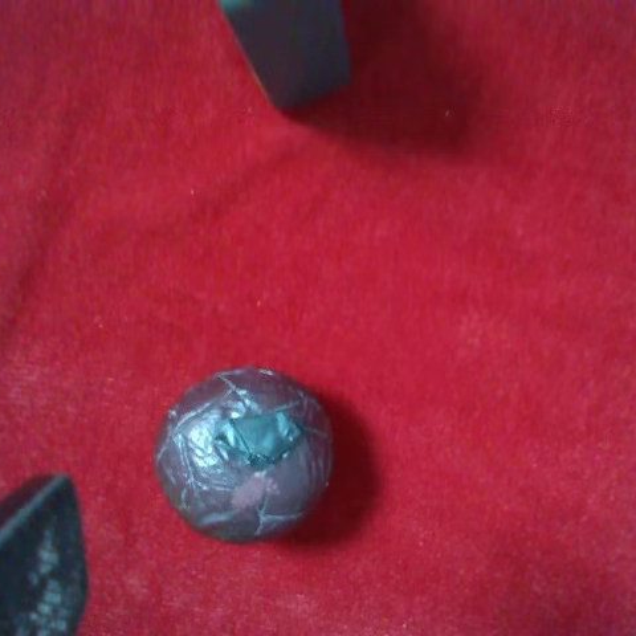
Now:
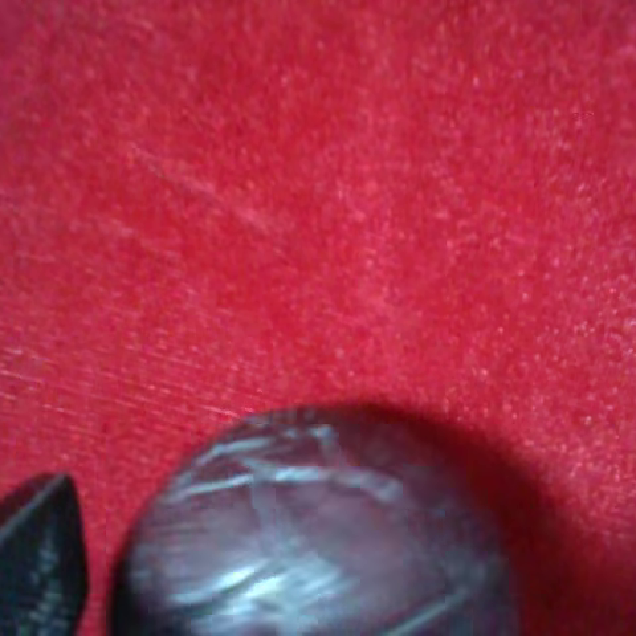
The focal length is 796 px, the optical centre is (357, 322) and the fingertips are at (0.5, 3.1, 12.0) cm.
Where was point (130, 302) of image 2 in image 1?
[169, 351]
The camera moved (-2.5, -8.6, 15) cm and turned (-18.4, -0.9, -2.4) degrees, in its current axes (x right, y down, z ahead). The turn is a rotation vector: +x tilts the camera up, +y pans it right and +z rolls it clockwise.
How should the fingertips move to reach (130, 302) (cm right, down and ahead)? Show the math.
Match in image 1: (169, 351)
Lens distortion: small
Corrected for the turn = (169, 351) rotated by (18.4, 0.9, 2.4) degrees = (179, 81)
Disparity in y = 81 - 302 = -221 px
Pixels from centre = 81 - 322 = -241 px
Depth = (focal length * move down - pixels from centre * move ahead) / disparity = (796 * (-8.6) - (-241) * 15) / (-221) = (-6845.6 - (-3615)) / (-221) = -3230.6 / (-221) = 14.6 cm
Right of the camera = (x - centre x) * depth / focal length = (130 - 357) * 14.6 / 796 = -4.2 cm
Down from the camera = (y - centre y) * depth / focal length = (302 - 322) * 14.6 / 796 = -0.4 cm
From the fingertips = (right, down, depth) - fingertips = (-4.2, -0.4, 14.6) - (0.5, 3.1, 12.0) = (-4.7, -3.5, 2.6) cm
If I closed now, would that point be between the fingertips? no
